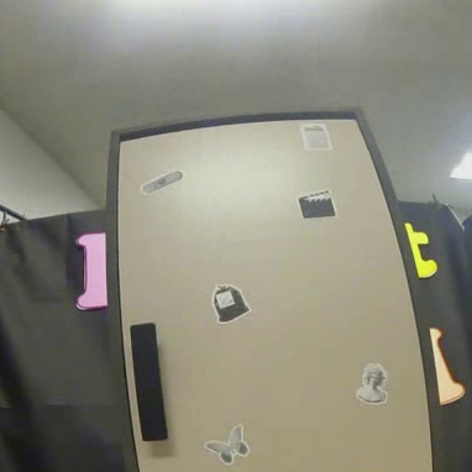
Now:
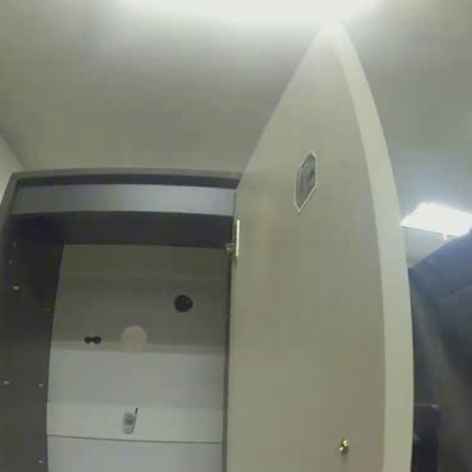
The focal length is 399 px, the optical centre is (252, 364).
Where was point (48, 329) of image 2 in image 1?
hidden
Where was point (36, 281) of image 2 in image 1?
hidden
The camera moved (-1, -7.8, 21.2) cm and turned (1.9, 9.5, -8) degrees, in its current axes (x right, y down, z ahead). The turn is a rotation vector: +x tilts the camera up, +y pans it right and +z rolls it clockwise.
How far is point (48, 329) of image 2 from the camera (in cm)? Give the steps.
Same point in image 1: hidden, so can't triangulate
Estimated depth ≈ 69.8 cm
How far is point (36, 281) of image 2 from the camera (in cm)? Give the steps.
Same point in image 1: hidden, so can't triangulate
Estimated depth ≈ 61.1 cm
